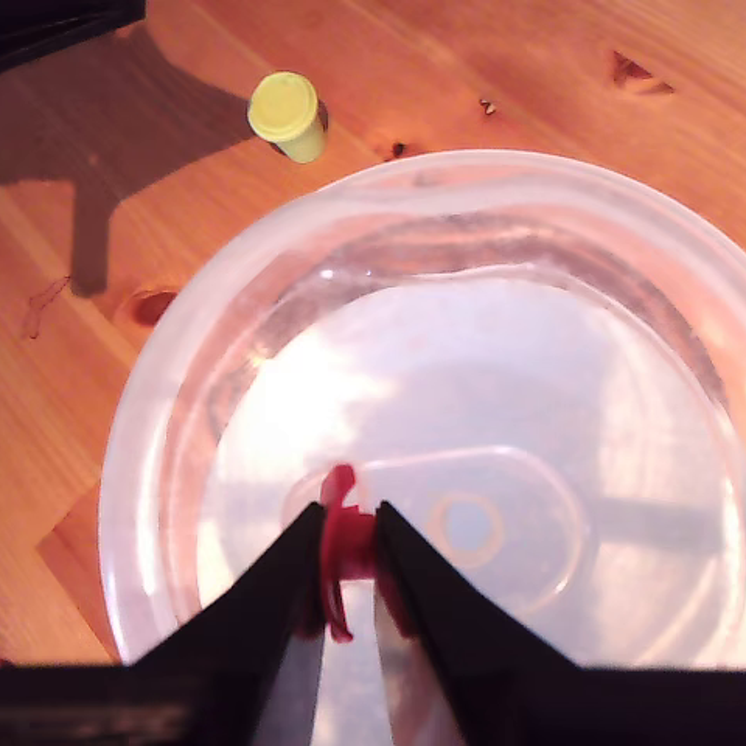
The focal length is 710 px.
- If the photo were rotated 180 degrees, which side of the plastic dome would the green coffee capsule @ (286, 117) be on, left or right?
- Right.
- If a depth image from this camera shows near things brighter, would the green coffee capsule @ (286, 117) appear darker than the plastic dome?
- Yes.
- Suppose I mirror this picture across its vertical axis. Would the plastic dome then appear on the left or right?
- Left.
